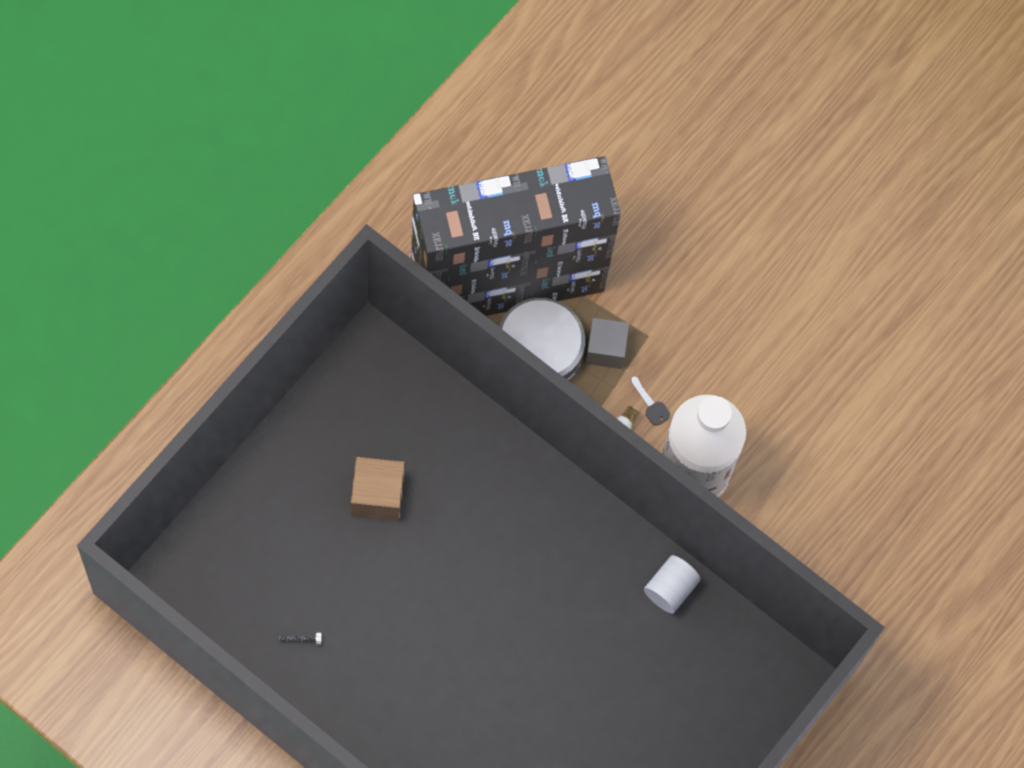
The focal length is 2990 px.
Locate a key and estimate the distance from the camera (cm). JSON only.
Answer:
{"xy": [652, 407], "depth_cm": 288.6}

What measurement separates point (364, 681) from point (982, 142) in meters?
0.828

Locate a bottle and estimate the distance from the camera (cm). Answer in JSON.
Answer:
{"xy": [706, 440], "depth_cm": 272.2}

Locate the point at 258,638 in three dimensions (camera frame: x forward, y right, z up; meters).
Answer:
(2.796, -0.237, -0.238)

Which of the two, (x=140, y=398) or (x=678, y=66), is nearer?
(x=678, y=66)

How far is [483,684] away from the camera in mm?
2791

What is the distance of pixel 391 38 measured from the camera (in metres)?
3.862

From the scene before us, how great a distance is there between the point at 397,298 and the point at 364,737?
1.361 ft

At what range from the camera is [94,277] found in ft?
12.263

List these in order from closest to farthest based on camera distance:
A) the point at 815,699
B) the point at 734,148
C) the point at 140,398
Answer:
the point at 815,699, the point at 734,148, the point at 140,398

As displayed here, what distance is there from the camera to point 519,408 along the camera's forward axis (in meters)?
2.845

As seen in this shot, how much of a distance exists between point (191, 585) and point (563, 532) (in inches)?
13.99

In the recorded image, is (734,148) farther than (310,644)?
Yes

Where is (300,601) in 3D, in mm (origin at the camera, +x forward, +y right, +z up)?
(2809, -199, -205)

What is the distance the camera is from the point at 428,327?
9.313 feet

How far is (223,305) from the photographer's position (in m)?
3.734

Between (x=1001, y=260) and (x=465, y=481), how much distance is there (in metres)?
0.580

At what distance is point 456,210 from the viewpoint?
107.20 inches

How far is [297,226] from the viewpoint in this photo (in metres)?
3.772
